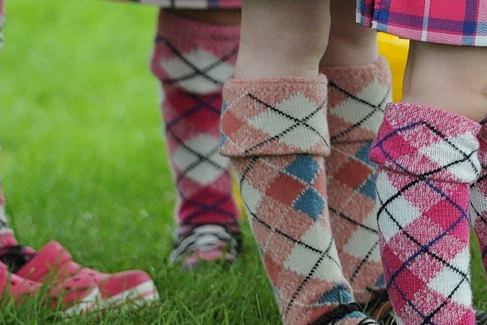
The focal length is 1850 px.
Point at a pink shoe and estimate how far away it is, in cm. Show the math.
Pixel: (87, 279)
Edges: (23, 256), (158, 299)
Size in the image = √((158 − 23)² + (299 − 256)²) = 142 px
Actual size ≈ 14.5 cm
Depth = focal length × actual size ÷ size in the image = 1850 × 14.5 ÷ 142 = 188.9 cm
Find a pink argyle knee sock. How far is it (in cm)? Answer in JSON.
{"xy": [428, 236], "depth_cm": 159.3}
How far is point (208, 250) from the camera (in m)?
2.03
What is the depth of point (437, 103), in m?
1.59
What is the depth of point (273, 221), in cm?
172.5
